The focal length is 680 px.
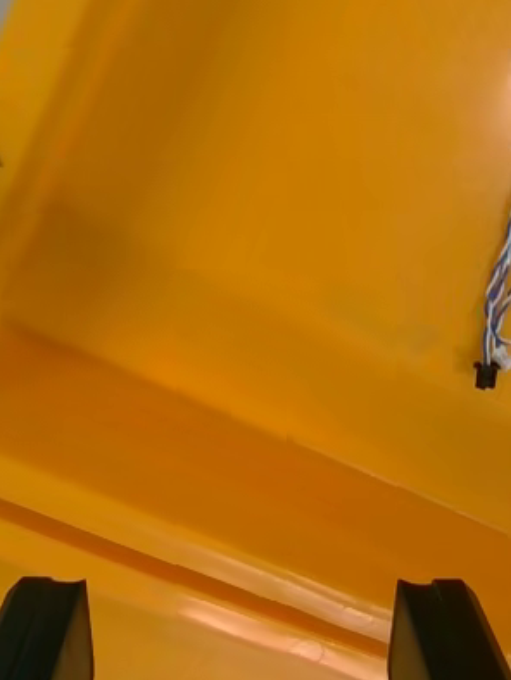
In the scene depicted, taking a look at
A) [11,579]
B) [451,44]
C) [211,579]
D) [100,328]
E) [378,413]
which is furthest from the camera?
[11,579]

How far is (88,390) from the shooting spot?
251 millimetres

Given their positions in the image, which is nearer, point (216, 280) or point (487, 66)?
point (487, 66)

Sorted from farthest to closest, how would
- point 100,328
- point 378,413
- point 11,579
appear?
1. point 11,579
2. point 378,413
3. point 100,328

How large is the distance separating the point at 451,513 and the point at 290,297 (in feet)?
0.42

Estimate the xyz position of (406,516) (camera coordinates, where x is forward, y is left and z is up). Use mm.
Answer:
(292, -62, -73)

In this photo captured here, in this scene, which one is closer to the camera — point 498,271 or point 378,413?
point 498,271

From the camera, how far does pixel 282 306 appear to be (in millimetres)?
256

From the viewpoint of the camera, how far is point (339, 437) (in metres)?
0.29

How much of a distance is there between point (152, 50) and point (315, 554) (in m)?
0.18

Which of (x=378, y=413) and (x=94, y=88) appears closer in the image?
(x=94, y=88)

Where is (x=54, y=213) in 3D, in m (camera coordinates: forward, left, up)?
(0.236, 0.071, 0.045)

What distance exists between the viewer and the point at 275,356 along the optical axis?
0.27 m

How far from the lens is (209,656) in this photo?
0.34 m

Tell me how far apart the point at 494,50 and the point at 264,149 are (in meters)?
0.08

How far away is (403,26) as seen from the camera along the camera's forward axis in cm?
21.0

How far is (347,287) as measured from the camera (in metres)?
0.25

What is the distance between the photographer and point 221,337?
262 millimetres

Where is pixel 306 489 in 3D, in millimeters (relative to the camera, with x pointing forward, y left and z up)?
(272, -20, -57)

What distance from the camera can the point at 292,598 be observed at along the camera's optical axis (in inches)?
9.23

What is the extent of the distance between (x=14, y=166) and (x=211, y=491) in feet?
0.43

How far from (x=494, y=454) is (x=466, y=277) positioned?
0.277ft

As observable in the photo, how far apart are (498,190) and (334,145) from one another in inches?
2.40
